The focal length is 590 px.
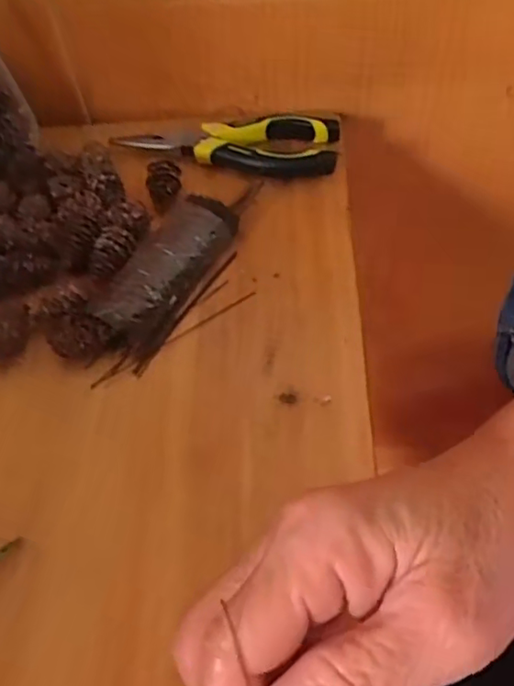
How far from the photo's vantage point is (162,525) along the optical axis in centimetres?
27.1

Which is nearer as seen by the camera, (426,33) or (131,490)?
(131,490)

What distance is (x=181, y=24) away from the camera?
15.77 inches

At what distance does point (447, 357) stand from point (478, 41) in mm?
399

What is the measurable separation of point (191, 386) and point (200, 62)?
0.831 feet

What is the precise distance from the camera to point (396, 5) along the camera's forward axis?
380mm

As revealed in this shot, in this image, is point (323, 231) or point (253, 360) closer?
point (253, 360)

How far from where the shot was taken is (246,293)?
344 mm

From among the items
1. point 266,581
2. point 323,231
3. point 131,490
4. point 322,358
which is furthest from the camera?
point 323,231

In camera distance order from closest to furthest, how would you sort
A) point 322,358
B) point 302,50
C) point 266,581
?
point 266,581 → point 322,358 → point 302,50

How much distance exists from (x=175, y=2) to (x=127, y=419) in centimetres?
28.2

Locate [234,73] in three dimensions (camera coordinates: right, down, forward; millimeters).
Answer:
(-17, -197, 427)

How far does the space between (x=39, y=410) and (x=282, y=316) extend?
14.0cm

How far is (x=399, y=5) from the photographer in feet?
1.243

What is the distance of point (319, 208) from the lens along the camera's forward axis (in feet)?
1.232

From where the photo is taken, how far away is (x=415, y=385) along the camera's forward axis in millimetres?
775

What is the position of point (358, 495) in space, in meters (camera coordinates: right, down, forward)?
(0.029, 0.044, 0.170)

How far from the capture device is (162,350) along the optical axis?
32.2 centimetres

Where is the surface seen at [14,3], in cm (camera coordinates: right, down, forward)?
(-16.1, -22.6, 38.4)

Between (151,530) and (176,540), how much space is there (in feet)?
0.041

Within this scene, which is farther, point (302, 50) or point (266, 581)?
point (302, 50)

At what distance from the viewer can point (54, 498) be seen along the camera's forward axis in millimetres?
278

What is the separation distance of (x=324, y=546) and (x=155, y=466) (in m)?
0.144
